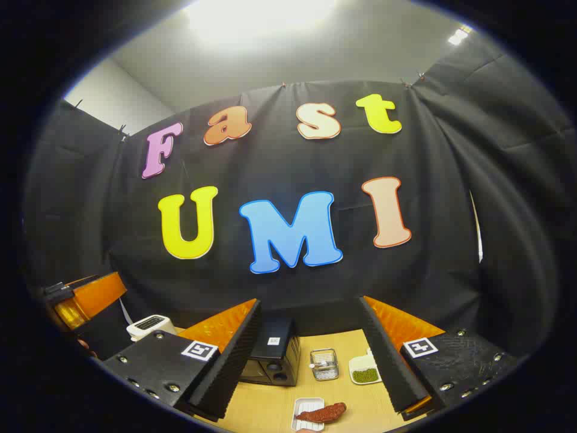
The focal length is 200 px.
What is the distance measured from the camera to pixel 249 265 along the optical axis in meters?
0.69

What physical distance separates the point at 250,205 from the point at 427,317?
0.93 m

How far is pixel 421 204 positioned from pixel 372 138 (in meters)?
0.38

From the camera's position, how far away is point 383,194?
67.8 centimetres

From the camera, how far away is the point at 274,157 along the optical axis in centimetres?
72.6

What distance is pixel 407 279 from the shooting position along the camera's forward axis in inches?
24.54

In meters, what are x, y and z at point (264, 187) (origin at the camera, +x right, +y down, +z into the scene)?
(-0.090, -0.121, 0.712)

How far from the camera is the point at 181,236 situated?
71.1cm

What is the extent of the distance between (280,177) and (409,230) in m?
0.56

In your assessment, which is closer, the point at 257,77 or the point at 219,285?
the point at 219,285

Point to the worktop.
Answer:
[274,409]

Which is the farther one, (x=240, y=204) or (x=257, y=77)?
(x=257, y=77)

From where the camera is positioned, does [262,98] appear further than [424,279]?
Yes

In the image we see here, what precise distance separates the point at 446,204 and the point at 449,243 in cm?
18.8

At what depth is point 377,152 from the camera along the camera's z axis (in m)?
0.70

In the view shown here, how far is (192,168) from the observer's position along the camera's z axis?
0.74 meters

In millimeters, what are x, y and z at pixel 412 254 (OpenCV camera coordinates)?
(486, 168, 634)

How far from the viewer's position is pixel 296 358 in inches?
17.17
